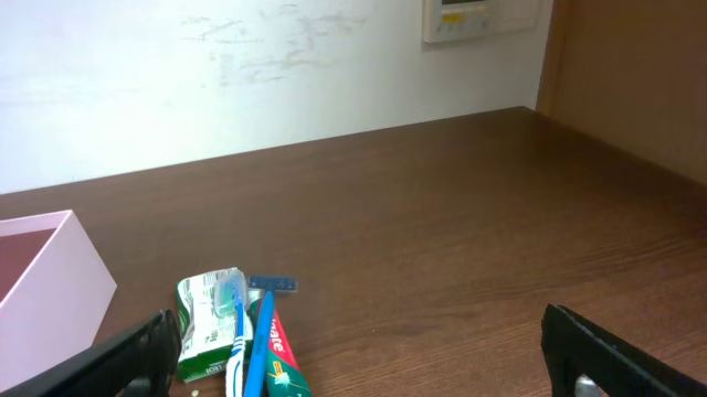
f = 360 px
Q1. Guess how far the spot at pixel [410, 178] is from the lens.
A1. 50.3 cm

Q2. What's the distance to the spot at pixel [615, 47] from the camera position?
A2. 55.1 cm

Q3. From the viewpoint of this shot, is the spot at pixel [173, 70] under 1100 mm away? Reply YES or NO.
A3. YES

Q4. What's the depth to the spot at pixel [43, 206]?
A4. 49.9 cm

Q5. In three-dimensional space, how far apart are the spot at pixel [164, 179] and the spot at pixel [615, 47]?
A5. 72.7 cm

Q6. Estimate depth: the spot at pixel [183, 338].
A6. 26.8 cm

